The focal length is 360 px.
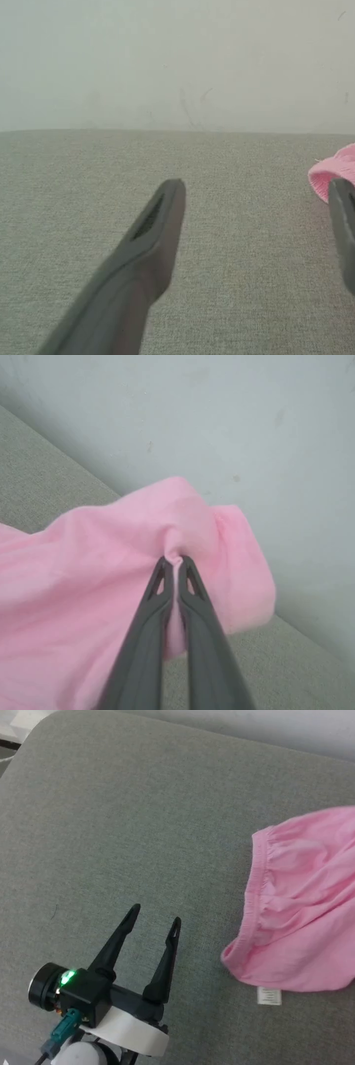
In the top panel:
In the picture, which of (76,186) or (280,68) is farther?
(280,68)

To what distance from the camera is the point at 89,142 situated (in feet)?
1.50

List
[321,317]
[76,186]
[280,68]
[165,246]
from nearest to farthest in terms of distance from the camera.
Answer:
[165,246]
[321,317]
[76,186]
[280,68]

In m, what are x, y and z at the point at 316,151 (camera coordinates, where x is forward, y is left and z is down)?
(0.389, -0.156, -0.029)

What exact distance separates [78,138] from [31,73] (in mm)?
228

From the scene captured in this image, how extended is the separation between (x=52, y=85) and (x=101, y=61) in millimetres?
97

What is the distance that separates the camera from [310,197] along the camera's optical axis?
31.1 centimetres

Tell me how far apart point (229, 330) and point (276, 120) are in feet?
1.43

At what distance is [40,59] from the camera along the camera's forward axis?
61.4 centimetres

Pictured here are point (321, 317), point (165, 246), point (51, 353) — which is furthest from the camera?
point (321, 317)

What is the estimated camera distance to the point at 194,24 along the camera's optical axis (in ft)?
1.75

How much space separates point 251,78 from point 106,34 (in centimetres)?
22.4

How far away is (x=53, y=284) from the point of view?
0.27 metres

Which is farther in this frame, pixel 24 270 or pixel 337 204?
pixel 24 270

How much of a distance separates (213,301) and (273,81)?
41.3 centimetres

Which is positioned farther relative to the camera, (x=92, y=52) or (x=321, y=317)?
(x=92, y=52)

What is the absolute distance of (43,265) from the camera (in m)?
0.29

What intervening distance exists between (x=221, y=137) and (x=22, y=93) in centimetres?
37.8

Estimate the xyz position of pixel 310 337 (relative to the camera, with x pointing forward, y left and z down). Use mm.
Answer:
(206, -78, 96)

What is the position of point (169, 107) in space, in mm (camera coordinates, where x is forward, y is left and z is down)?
(619, 12, -116)

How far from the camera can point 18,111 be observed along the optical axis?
2.223 feet

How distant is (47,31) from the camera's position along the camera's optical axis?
1.919 ft

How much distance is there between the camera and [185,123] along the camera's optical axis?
629 mm
